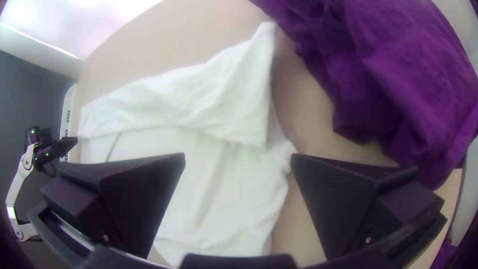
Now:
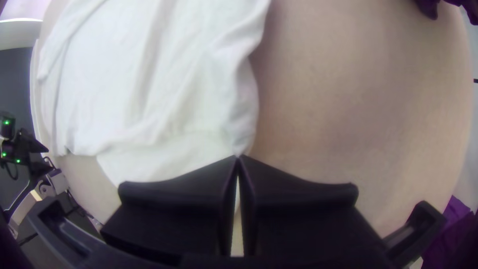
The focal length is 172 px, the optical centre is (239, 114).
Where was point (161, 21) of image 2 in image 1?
[215, 184]
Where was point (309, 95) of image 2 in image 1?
[302, 242]
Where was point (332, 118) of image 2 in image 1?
[313, 251]
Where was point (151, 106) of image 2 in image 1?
[206, 231]
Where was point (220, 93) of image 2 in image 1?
[252, 238]
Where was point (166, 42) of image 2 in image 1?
[219, 200]
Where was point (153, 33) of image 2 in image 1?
[209, 190]
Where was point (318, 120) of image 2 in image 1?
[305, 252]
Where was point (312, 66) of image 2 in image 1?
[306, 229]
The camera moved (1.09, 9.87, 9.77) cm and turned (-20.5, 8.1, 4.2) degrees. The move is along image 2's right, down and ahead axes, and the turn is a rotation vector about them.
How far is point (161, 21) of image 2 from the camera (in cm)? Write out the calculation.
In image 1: (215, 184)
Lens distortion: too large to triangulate
Depth ≈ 12.4 cm
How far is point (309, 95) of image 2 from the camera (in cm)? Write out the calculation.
In image 1: (302, 242)
Lens distortion: too large to triangulate
Depth ≈ 11.2 cm
